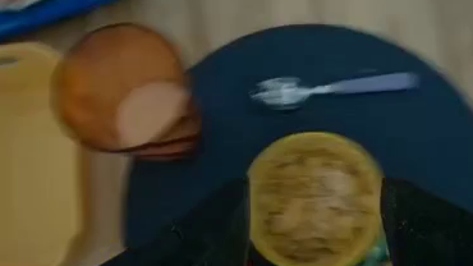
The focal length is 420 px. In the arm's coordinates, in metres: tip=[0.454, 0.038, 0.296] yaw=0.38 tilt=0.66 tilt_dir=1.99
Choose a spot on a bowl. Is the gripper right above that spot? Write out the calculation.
Bowl: pixel (312, 202)
Where the gripper would land: (309, 238)
Gap right in the image ≈ 0.003 m
Gap up in the image ≈ 0.029 m
Image right, in the arm's axes = (cos(yaw), sin(yaw)) = (cos(0.38), sin(0.38)) = (0.929, 0.371)
Image up, in the arm's axes = (-sin(yaw), cos(yaw)) = (-0.371, 0.929)
Move = gap right * image right + gap up * image up = 0.003 * (0.929, 0.371) + 0.029 * (-0.371, 0.929) = (-0.008, 0.028) m
Target = tip + move = (0.454, 0.038) + (-0.008, 0.028) = (0.446, 0.066) m
Length of the move = sqrt((-0.008)^2 + 0.028^2) = 0.029 m
Lined up (within 0.02 m)? 0.029 >= 0.02, so no
